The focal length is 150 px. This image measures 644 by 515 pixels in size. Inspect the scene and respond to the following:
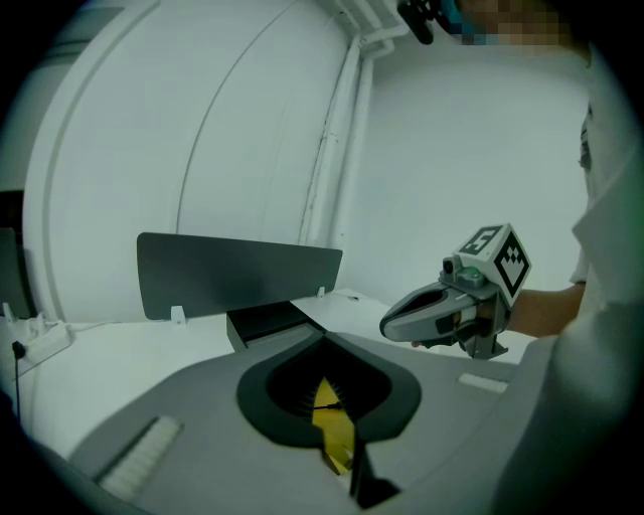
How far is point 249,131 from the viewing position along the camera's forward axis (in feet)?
1.417

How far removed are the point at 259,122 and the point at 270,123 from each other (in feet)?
0.163

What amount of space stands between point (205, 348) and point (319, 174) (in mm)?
753

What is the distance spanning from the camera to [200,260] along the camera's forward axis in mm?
342

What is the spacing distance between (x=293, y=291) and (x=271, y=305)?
0.656ft

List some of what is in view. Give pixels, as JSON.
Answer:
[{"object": "yellow drawer", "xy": [331, 428]}]

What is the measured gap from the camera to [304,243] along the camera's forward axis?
716mm

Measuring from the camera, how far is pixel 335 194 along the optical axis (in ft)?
2.843

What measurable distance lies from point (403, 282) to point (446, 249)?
0.299m

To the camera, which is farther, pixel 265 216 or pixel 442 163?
pixel 442 163

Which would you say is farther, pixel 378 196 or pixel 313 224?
pixel 378 196

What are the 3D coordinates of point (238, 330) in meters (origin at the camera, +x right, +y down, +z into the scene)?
(-0.184, 0.162, 0.292)

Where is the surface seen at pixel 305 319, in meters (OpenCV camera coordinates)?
(-0.049, 0.177, 0.412)

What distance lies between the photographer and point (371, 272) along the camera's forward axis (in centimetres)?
92.2

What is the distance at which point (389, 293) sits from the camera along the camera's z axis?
0.854m

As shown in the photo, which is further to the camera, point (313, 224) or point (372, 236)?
point (372, 236)

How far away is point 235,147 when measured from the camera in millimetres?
422

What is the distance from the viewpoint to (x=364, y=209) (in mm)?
951
